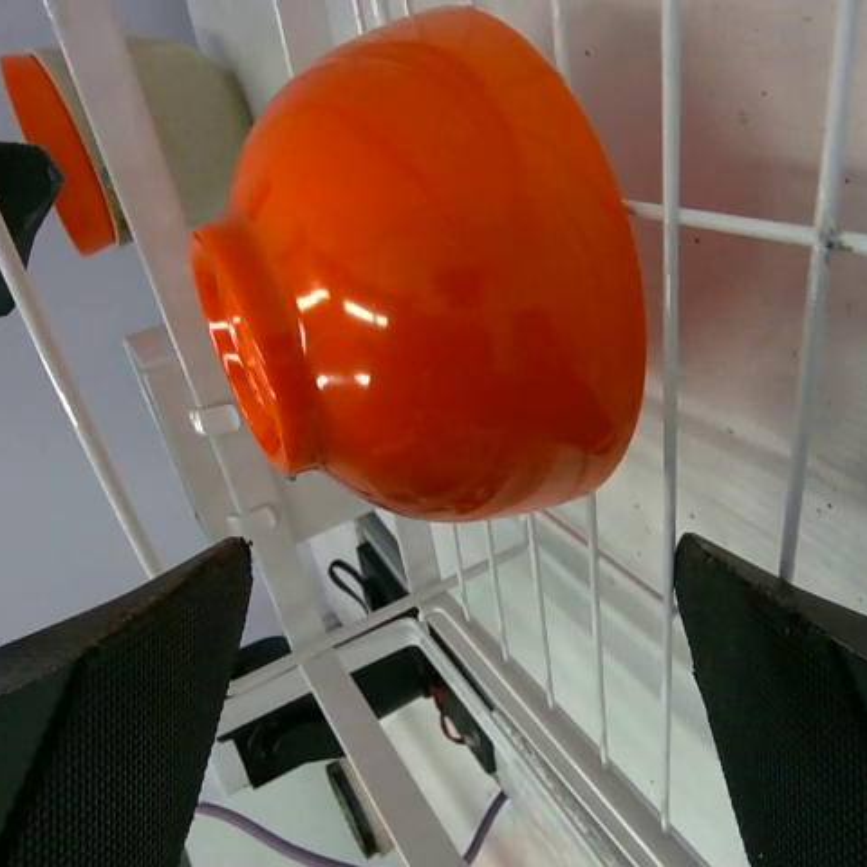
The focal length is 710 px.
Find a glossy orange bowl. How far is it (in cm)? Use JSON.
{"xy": [416, 271], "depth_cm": 11.4}
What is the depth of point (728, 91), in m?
0.143
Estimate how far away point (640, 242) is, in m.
0.180
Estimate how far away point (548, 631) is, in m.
0.337
